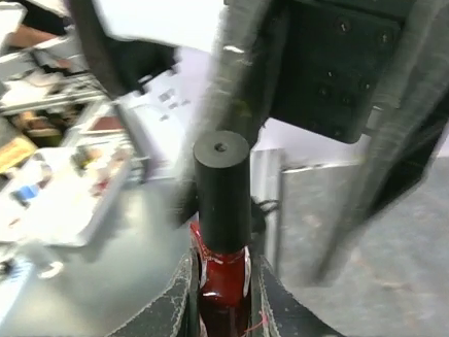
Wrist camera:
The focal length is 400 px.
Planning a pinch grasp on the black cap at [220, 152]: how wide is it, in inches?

0.6

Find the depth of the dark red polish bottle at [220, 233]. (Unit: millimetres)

118

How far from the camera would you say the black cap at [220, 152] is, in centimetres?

10.5

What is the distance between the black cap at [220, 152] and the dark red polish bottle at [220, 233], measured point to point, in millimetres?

25

